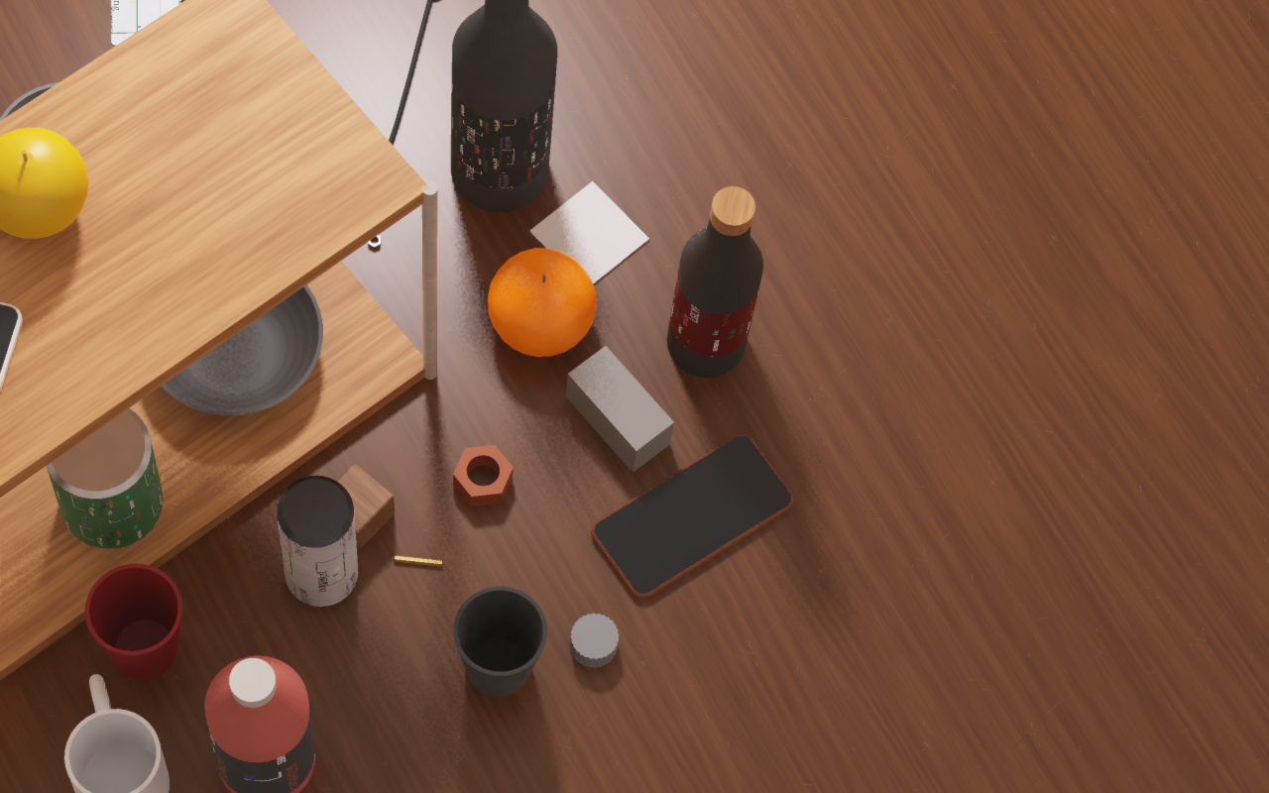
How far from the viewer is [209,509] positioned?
223.8 cm

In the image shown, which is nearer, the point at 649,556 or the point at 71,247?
the point at 71,247

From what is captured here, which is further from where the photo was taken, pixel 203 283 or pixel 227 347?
pixel 227 347

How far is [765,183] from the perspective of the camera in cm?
238.7

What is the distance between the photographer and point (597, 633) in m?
2.215

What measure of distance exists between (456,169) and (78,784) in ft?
1.832

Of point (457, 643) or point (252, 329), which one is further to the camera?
point (252, 329)

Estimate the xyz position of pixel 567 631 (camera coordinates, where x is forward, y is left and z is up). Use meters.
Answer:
(2.235, 0.049, -0.171)

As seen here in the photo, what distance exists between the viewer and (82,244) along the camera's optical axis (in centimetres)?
199.3

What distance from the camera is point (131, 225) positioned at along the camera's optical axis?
200.0 cm

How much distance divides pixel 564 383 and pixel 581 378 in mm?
47

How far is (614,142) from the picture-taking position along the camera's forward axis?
2.393 m

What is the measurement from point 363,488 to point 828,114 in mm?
489

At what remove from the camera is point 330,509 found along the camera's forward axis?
2118mm

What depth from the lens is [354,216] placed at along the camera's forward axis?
201.2 centimetres

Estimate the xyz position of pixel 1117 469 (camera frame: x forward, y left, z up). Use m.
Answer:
(2.311, -0.363, -0.055)

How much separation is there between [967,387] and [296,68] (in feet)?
1.941

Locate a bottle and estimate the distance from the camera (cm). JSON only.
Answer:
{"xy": [717, 288], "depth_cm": 218.4}
